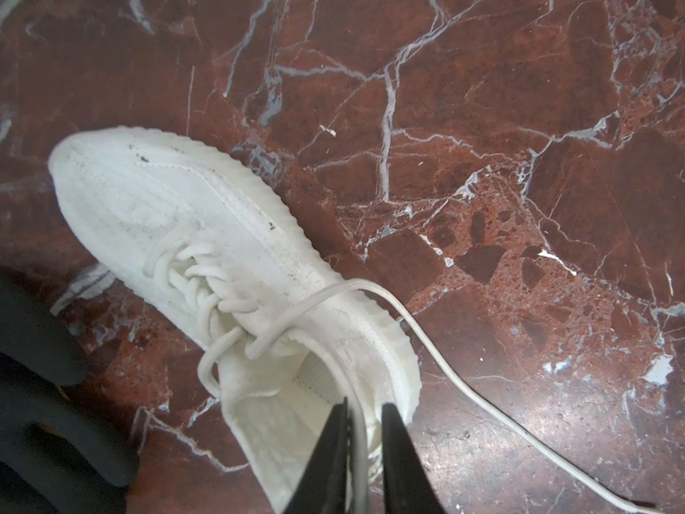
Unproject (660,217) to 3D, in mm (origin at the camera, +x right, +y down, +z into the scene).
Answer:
(205, -24, 169)

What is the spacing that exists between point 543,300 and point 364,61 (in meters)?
0.19

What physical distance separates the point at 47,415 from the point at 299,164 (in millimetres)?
201

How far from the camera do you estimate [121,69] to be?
0.20 meters

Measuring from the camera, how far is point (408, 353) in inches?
6.07

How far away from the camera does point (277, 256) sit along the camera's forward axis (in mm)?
155

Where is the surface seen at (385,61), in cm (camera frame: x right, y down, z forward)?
(2.9, -12.0, 18.8)

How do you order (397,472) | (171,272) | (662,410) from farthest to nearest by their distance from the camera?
(662,410) → (171,272) → (397,472)

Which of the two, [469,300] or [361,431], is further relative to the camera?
[469,300]

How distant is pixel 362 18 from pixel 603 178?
18.5cm

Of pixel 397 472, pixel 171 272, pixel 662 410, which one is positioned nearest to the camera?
pixel 397 472

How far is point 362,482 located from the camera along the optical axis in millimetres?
86

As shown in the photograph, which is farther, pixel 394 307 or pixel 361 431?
pixel 394 307

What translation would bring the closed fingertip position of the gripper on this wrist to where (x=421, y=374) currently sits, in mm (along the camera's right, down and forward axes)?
(45, 20, 89)

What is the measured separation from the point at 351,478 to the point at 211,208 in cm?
13.5

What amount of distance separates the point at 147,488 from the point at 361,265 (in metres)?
0.19

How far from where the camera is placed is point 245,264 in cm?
14.9

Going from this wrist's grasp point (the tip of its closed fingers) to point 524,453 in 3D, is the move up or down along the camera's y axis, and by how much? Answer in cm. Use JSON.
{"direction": "down", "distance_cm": 6.7}

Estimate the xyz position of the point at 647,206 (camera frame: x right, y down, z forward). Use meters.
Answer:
(0.197, -0.030, 0.170)

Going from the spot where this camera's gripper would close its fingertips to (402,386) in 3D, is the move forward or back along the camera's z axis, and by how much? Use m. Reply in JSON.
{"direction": "forward", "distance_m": 0.049}

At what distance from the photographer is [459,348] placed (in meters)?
0.18

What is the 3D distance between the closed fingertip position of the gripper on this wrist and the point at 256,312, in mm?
62

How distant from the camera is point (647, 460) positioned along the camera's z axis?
0.17 meters

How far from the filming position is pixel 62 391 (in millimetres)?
189

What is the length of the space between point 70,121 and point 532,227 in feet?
1.03

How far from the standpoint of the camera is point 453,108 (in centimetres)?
18.3
